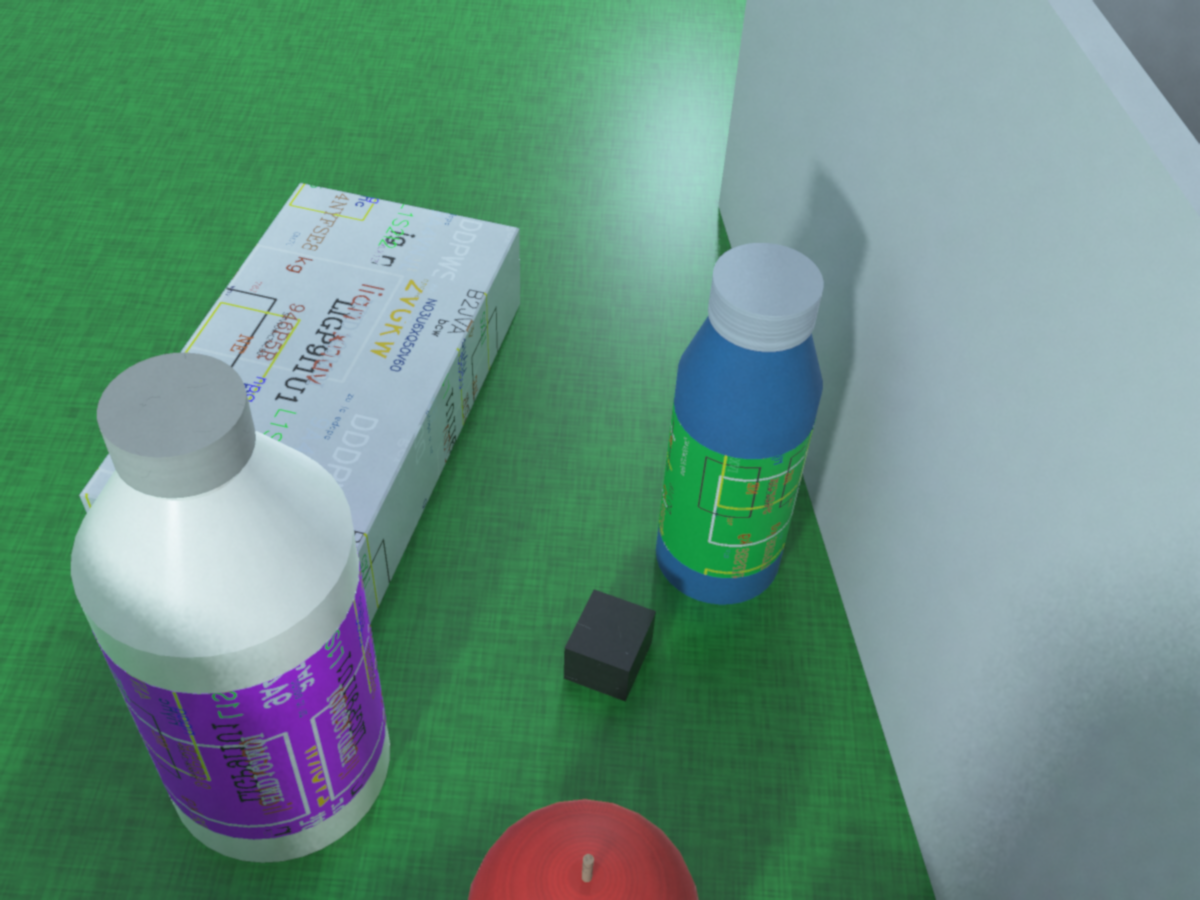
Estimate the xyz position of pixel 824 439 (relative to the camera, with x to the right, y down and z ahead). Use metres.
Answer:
(0.076, -0.004, 0.433)

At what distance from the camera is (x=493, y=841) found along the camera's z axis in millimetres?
366

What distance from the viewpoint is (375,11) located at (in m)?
0.66

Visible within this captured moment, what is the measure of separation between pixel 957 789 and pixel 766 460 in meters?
0.10

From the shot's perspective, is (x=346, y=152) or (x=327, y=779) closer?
(x=327, y=779)

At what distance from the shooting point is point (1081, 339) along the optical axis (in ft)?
0.84

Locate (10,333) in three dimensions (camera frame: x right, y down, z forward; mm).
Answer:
(-228, -45, 494)

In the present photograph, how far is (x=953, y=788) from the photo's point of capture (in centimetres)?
34.1

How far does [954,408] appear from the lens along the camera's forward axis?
1.054 feet

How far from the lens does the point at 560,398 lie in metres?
0.48

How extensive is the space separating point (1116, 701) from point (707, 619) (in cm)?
18.0

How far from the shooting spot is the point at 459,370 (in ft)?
1.47

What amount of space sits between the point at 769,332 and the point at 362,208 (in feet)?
0.70

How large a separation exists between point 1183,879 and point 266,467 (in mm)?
201

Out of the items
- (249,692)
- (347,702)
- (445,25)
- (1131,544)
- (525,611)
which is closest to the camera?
(1131,544)

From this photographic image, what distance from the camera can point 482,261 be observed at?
1.551 feet

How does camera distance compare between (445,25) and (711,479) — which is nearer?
(711,479)
